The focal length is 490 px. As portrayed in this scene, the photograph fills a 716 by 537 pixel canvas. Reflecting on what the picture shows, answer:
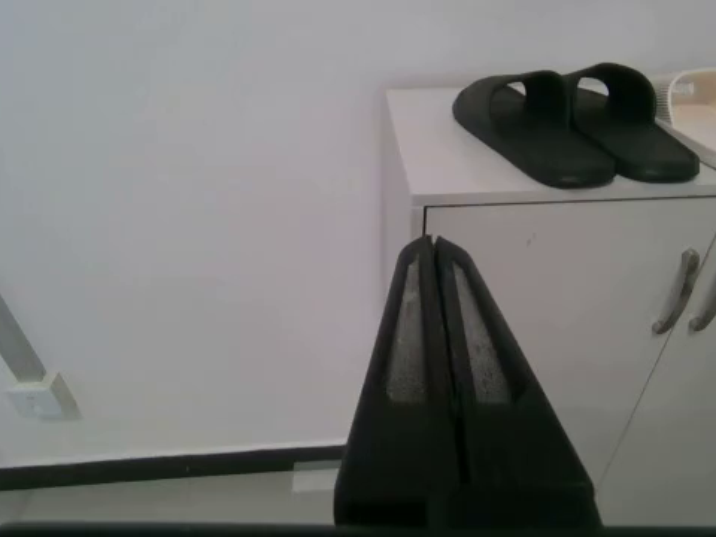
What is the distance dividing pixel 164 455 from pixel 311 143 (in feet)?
2.136

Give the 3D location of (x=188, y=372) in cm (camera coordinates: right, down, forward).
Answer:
(-27.0, 16.6, 80.3)

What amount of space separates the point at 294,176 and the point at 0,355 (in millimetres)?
518

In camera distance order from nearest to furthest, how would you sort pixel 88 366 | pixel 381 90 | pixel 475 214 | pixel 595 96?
1. pixel 475 214
2. pixel 595 96
3. pixel 381 90
4. pixel 88 366

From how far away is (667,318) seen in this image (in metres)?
0.409

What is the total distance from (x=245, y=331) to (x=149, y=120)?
0.328m

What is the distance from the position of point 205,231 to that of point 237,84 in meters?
0.199

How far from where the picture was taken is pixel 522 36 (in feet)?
1.786

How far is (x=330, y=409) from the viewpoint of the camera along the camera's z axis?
867mm

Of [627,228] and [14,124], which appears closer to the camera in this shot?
[627,228]

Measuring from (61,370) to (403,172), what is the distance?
688 mm

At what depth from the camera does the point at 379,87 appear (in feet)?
1.858

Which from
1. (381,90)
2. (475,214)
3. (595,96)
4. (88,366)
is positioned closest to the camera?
(475,214)

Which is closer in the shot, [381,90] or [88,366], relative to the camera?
[381,90]

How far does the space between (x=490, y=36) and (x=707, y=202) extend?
1.010 ft

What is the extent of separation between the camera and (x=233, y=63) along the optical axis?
0.550 m

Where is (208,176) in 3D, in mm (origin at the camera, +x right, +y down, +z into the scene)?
(-184, -114, 620)

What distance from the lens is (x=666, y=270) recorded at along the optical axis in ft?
1.272

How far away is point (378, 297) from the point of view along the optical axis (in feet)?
2.380

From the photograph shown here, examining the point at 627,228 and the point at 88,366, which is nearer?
the point at 627,228

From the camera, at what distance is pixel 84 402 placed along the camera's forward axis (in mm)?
831

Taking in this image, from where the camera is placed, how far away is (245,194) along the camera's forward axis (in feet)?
2.079

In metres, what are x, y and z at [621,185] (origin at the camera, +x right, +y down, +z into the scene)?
(0.194, -0.061, 0.345)
